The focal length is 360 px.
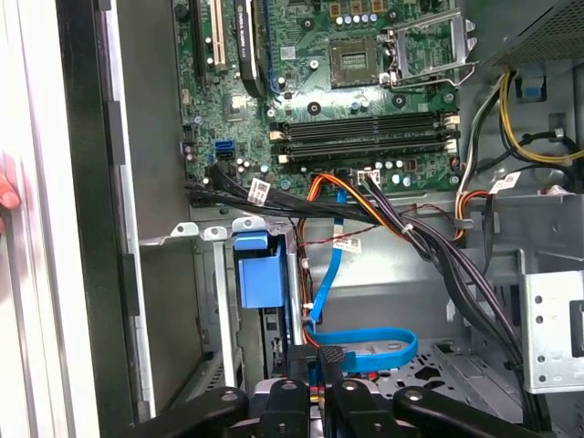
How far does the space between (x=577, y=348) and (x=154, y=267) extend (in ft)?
0.818

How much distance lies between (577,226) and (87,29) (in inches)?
10.49

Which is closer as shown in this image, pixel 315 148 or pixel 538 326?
pixel 538 326

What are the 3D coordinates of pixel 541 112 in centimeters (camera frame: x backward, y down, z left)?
(-32.4, -10.0, -22.8)

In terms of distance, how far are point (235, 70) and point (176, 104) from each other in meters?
0.062

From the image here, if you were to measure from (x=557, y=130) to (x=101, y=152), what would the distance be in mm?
364

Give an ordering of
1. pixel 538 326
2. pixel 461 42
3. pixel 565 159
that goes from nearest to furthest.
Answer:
pixel 538 326, pixel 565 159, pixel 461 42

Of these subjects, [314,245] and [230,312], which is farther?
[314,245]

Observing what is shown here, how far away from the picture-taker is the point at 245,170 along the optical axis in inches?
12.82

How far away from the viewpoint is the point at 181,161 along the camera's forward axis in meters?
0.314

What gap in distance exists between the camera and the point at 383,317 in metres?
0.346

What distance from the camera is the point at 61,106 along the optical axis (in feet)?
1.169

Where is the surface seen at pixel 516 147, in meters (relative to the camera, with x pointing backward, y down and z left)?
(-0.286, -0.060, -0.181)

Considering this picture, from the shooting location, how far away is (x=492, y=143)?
1.068 ft

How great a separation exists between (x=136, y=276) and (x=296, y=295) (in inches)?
3.31

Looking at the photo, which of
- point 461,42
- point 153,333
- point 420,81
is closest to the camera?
point 153,333

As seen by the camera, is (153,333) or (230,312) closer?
(230,312)

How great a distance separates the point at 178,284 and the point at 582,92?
388mm

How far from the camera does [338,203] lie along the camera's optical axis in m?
0.278

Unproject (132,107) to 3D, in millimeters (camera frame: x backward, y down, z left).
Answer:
(-215, -69, 94)

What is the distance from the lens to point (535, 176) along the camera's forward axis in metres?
0.322

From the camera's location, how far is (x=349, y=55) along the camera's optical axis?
0.320 meters

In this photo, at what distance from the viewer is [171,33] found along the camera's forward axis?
322 millimetres
